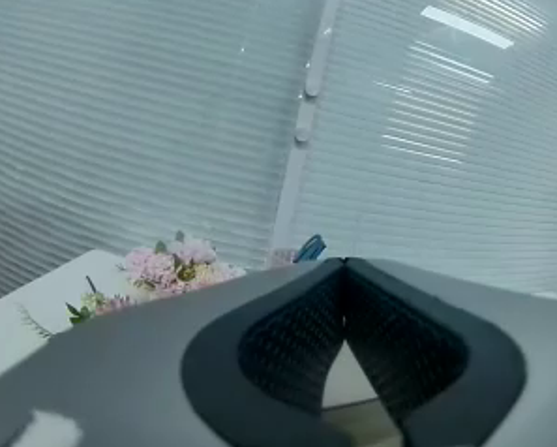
Determine whether the point at column 484, row 98 is positioned at a distance of less than 100 cm from the camera.
A) Yes B) No

A)

How far apart, point to point, are the point at column 302, row 4 and the point at column 451, row 121?
A) 5 cm B) 22 cm C) 47 cm D) 11 cm

C)

What's the range from the camera to the point at column 119, row 252?
A) 33 cm B) 116 cm C) 216 cm D) 62 cm

D)

Estimate how far the point at column 541, row 83 lies from the point at column 119, row 252 in the physical scene.
A) 124 cm B) 207 cm

A)

How far into the scene is the point at column 451, row 121, counting from the camera?
A) 18 cm B) 32 cm C) 10 cm D) 58 cm

D)

